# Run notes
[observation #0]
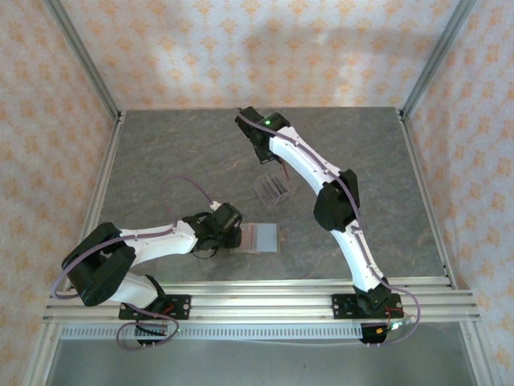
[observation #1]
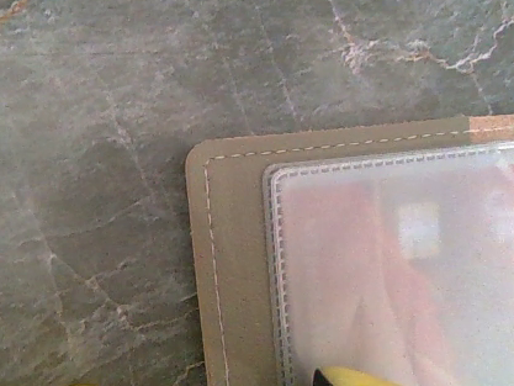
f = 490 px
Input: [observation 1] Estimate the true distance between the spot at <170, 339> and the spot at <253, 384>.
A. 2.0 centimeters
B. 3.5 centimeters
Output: A
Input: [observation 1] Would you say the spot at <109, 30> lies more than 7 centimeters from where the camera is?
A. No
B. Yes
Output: B
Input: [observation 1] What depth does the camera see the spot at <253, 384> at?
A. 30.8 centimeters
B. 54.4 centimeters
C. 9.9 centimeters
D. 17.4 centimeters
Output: C
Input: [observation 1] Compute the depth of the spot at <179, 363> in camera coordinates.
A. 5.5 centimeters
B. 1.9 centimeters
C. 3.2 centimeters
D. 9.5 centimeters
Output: D
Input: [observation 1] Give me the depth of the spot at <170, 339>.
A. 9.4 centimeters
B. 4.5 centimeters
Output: A
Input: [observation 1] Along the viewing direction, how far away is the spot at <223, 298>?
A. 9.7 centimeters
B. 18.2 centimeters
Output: A
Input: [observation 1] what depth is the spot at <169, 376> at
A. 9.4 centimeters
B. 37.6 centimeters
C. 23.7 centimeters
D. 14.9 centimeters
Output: A
